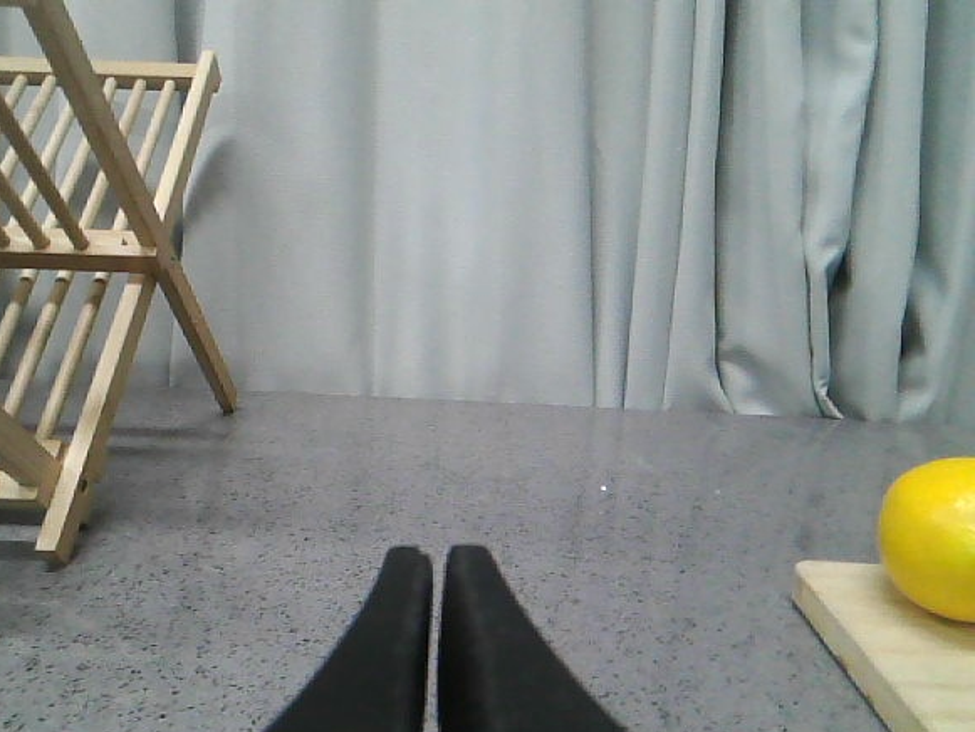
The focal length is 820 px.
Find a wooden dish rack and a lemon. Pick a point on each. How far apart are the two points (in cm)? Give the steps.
Wooden dish rack: pixel (26, 271), depth ≈ 50.5 cm
Lemon: pixel (933, 539), depth ≈ 31.4 cm
Difference across the image ≈ 45.3 cm
Depth difference = 50.5 − 31.4 = 19.1 cm
Straight-line distance = √(difference across the image² + depth difference²) = √(45.3² + 19.1²) = 49.2 cm
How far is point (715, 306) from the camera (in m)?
0.703
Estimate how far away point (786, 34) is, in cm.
63.0
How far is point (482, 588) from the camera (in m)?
0.097
